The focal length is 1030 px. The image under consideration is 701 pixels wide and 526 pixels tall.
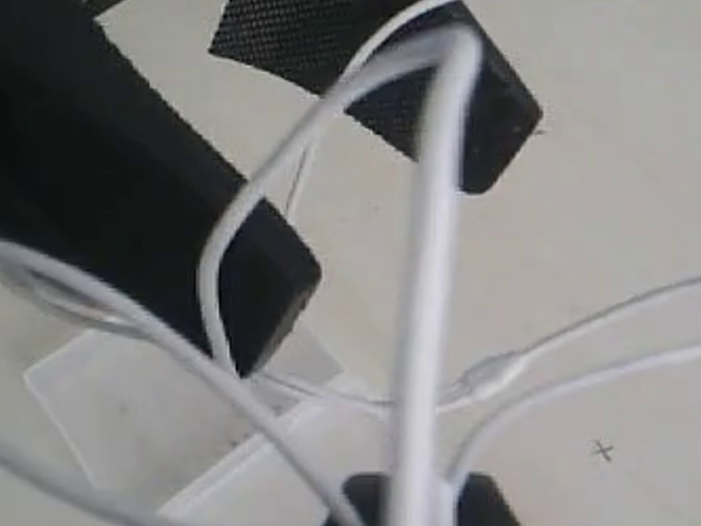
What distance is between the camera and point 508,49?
512 millimetres

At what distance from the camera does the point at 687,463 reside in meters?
0.393

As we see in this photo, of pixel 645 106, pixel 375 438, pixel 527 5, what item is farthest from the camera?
pixel 527 5

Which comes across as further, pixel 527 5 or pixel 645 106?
pixel 527 5

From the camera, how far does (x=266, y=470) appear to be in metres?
0.426

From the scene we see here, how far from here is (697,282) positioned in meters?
0.426

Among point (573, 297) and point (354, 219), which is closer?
point (573, 297)

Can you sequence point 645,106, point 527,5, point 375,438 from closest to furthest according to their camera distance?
1. point 375,438
2. point 645,106
3. point 527,5

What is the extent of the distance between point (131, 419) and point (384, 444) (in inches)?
4.36

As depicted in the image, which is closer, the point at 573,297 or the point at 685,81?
the point at 573,297

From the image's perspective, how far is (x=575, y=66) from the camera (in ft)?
1.636

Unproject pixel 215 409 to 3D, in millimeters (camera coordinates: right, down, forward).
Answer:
(-57, 62, 445)

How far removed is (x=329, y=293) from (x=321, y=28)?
0.266 metres

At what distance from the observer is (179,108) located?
0.535 meters

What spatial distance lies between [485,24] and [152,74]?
175mm

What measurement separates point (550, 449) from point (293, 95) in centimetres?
22.3

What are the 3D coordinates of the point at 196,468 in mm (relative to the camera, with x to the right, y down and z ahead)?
(-63, 85, 433)

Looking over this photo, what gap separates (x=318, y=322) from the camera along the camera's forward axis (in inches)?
17.95

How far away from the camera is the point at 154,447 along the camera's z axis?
1.449 ft

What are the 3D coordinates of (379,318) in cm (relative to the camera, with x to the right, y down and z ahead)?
(1.3, 2.4, 45.1)

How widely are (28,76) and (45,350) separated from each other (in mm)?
377

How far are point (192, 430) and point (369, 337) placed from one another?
3.30 inches

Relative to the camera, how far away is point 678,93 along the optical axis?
47.9cm
